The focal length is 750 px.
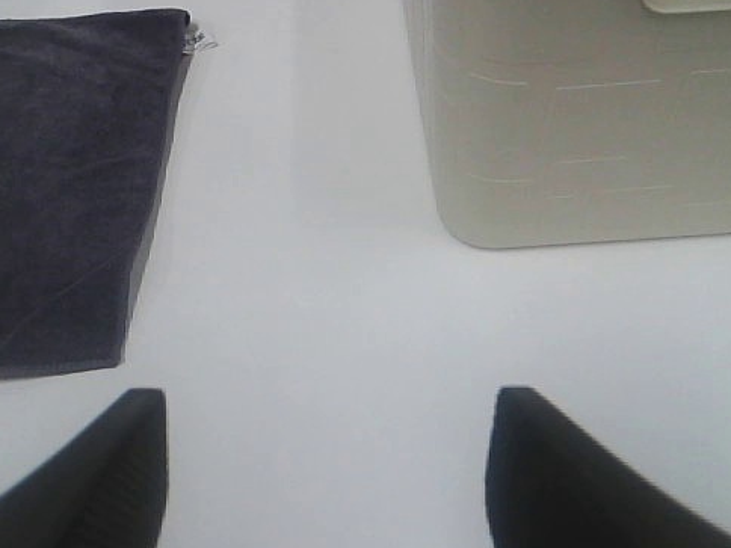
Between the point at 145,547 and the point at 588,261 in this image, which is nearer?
the point at 145,547

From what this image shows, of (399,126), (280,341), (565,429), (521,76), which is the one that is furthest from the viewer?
(399,126)

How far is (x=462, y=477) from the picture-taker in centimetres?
32.1

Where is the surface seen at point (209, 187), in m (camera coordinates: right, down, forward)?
(-0.089, -0.049, 0.425)

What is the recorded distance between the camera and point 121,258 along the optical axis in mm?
390

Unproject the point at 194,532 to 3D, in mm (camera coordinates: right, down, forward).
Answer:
(-70, 104, 309)

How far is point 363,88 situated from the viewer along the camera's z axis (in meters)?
0.476

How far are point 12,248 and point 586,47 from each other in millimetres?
301

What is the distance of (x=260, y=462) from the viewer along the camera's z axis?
0.326 metres

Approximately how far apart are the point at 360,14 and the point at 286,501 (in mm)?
347

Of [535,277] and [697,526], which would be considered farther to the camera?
[535,277]

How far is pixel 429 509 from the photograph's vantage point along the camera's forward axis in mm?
313

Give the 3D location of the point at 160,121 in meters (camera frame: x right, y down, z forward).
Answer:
(-0.125, -0.093, 0.454)

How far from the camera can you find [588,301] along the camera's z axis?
0.374 m

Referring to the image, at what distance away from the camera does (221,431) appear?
33.5 centimetres

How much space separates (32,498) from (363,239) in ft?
1.058

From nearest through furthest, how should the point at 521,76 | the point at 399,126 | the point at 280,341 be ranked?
the point at 521,76, the point at 280,341, the point at 399,126

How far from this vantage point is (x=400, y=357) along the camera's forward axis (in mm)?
357

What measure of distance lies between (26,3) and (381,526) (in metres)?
0.455

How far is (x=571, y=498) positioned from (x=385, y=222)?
1.055ft

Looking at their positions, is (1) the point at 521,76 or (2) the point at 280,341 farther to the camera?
(2) the point at 280,341

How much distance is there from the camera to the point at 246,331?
14.42 inches

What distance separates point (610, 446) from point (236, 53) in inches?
13.29
